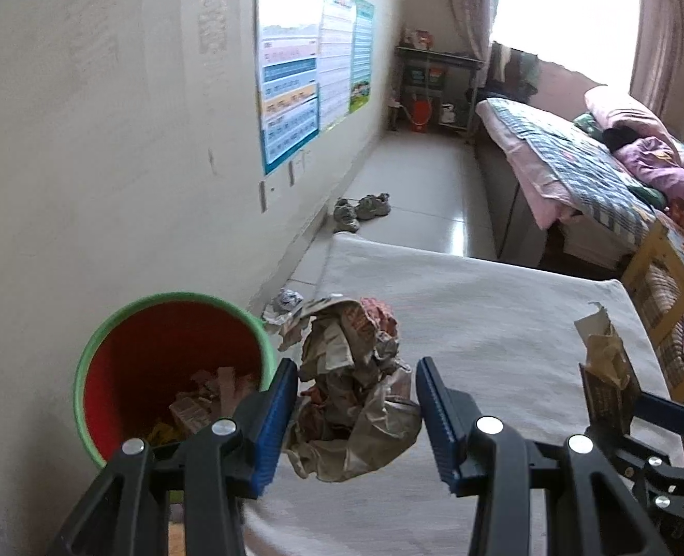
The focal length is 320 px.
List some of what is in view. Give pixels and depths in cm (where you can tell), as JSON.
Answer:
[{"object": "crumpled paper wad", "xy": [355, 385], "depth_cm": 11.2}, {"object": "bed", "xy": [567, 168], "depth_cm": 70.7}, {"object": "wooden shelf", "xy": [681, 323]}, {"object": "white-clothed table", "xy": [490, 323], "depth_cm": 36.4}]

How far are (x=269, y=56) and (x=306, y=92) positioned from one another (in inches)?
10.40

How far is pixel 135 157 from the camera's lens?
1.232 feet

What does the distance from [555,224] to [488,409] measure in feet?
1.93

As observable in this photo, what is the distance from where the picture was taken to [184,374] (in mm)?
426

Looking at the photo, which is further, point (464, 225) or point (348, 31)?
point (464, 225)

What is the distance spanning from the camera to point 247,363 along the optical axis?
385 millimetres

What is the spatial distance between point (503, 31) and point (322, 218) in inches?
95.79

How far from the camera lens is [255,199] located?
0.76m

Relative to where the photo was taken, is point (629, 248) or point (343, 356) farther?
point (629, 248)

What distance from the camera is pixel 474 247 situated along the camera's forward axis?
4.010ft

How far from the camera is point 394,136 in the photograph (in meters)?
2.25

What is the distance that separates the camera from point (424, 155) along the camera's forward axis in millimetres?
1987

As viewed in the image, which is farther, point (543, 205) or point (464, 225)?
point (464, 225)

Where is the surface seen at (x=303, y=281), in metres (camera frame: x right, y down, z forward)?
(-0.130, 0.012, 1.067)

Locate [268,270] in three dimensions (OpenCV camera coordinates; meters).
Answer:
(-0.219, -0.023, 0.939)

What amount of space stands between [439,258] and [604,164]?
1168 mm

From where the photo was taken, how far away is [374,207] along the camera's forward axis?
1.32m
